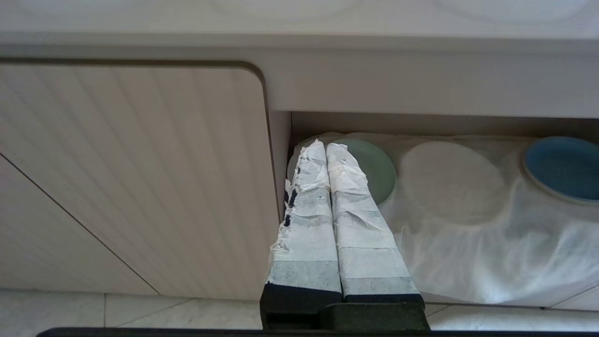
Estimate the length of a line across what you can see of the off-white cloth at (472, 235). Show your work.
True size ≈ 41.3 cm
Endpoints: (471, 302), (474, 136)
Size in the image = √((474 − 471)² + (302 − 136)²) = 166 px
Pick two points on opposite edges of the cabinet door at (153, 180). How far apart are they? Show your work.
True size ≈ 37.8 cm
Endpoints: (30, 178), (272, 183)
Size in the image = √((272 − 30)² + (183 − 178)²) = 242 px
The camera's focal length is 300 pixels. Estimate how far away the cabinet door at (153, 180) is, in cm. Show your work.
Depth = focal length × true size ÷ size in the image = 300 × 37.8 ÷ 242 = 46.9 cm
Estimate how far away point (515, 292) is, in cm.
67.9
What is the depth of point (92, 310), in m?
0.96
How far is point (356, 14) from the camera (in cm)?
30.0
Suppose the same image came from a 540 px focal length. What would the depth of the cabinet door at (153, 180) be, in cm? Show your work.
Depth = focal length × true size ÷ size in the image = 540 × 37.8 ÷ 242 = 84.3 cm
